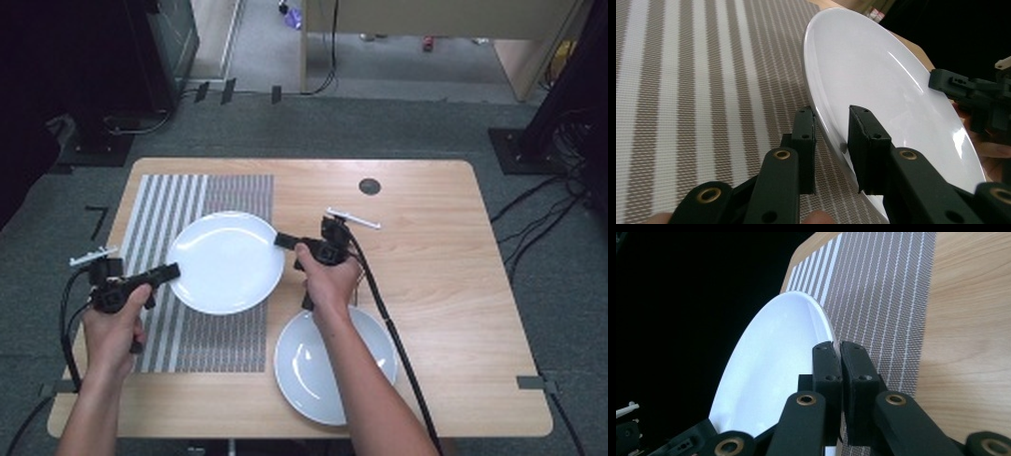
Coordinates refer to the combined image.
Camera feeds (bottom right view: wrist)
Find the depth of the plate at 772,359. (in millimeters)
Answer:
approximately 226 mm
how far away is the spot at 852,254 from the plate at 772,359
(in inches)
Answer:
approximately 7.0 in
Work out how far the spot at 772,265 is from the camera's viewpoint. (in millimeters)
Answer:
approximately 1115 mm
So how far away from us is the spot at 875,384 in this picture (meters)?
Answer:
approximately 0.076 m
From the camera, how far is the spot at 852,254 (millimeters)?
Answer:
approximately 310 mm
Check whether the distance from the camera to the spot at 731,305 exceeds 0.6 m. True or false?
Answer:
true
